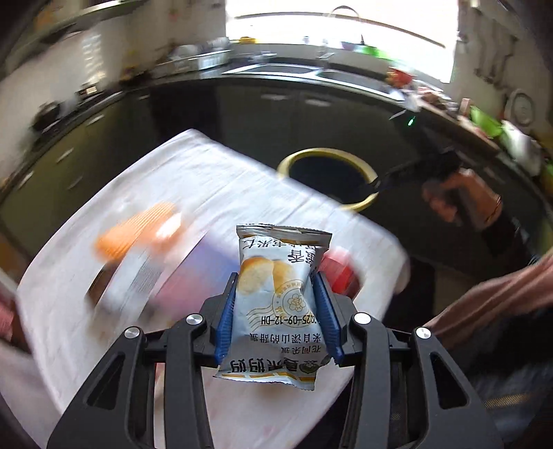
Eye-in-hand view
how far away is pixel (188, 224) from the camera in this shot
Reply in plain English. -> Pixel (188, 224) sits 322 mm from the camera.
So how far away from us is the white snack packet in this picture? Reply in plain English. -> The distance from the camera to the white snack packet is 97 mm.
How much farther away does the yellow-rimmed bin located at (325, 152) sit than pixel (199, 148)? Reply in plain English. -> The depth of the yellow-rimmed bin located at (325, 152) exceeds that of pixel (199, 148) by 74 mm.
